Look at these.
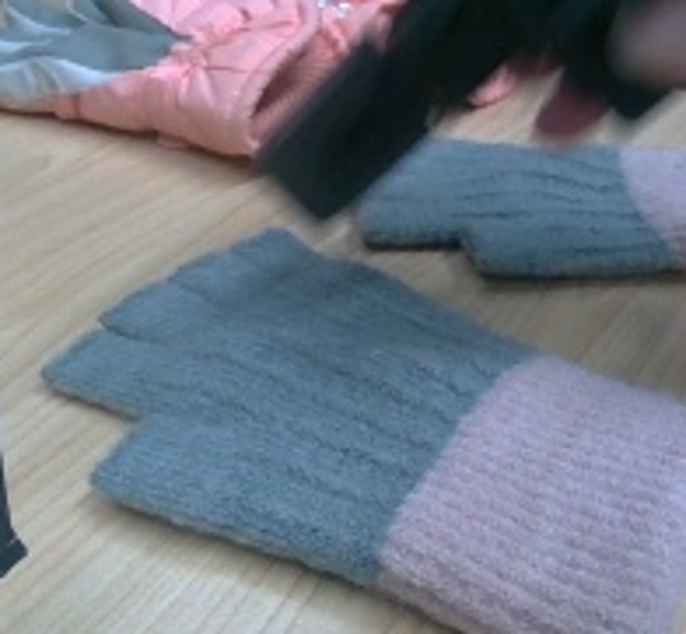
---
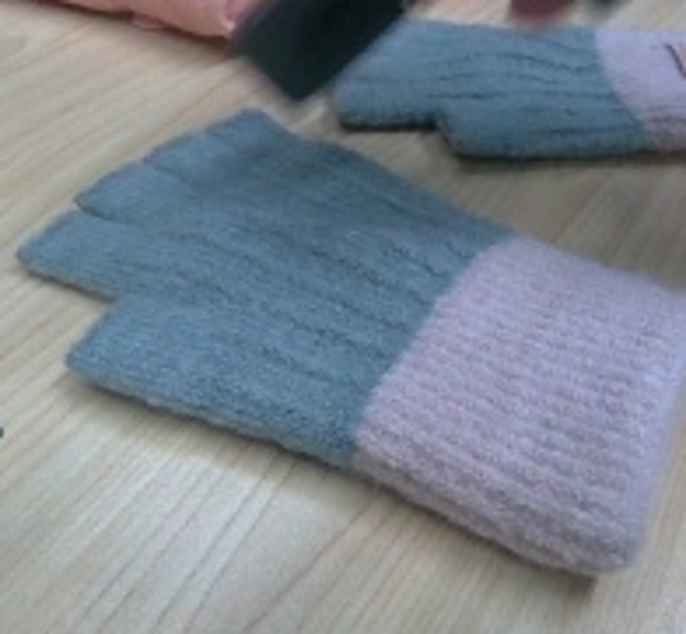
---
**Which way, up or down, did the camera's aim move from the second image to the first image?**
Up.

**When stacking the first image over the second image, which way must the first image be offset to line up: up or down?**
Up.

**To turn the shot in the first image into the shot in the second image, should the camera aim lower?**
Yes.

